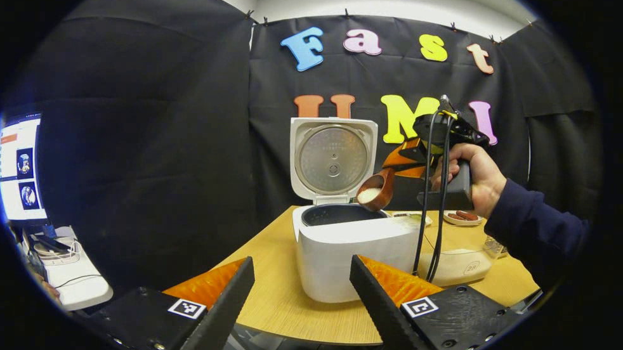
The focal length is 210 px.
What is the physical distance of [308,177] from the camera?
481 millimetres

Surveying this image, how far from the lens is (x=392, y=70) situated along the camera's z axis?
909 millimetres

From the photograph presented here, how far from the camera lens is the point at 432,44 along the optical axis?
0.817 m

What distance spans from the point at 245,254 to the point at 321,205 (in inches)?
10.22

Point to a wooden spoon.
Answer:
[375, 191]

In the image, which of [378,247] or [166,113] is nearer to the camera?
[378,247]

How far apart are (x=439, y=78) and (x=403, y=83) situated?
253mm

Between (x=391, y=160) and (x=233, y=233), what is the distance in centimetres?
86.5

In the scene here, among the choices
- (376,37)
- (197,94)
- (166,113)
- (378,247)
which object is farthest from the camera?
(376,37)

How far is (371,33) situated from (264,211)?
1.337 meters

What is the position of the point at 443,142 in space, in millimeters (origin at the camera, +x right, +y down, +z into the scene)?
(178, -49, 226)

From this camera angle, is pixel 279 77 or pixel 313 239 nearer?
pixel 313 239

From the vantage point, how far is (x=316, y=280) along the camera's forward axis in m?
0.274

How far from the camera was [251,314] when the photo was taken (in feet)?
0.849

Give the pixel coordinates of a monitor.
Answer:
(20, 165)

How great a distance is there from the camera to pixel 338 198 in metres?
0.495

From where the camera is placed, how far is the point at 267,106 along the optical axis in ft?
3.176

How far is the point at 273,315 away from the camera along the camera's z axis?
0.261 metres

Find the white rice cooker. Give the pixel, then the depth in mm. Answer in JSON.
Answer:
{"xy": [347, 251], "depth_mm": 258}

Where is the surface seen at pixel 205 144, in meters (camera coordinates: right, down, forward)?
(-0.461, -0.151, 0.786)
